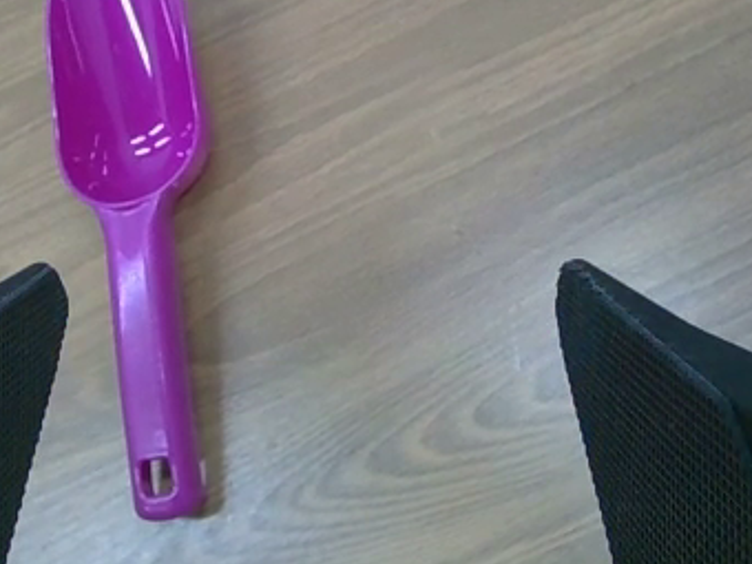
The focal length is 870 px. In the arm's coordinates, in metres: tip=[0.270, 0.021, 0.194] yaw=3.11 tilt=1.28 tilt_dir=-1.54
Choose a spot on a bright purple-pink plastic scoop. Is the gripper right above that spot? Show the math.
Bright purple-pink plastic scoop: at (129, 127)
Where the gripper would land: (436, 418)
Error right in the image ≈ -0.117 m
Error up in the image ≈ 0.115 m
Image right, in the arm's axes = (cos(yaw), sin(yaw)) = (cos(3.11), sin(3.11)) = (-1.000, 0.032)
Image up, in the arm's axes = (-sin(yaw), cos(yaw)) = (-0.032, -1.000)
Move = error right * image right + error up * image up = -0.117 * (-1.000, 0.032) + 0.115 * (-0.032, -1.000) = (0.113, -0.119) m
Target = tip + move = (0.270, 0.021) + (0.113, -0.119) = (0.383, -0.098) m
Distance to move = sqrt(0.113^2 + (-0.119)^2) = 0.164 m
Lined up (within 0.02 m)? 0.164 >= 0.02, so no
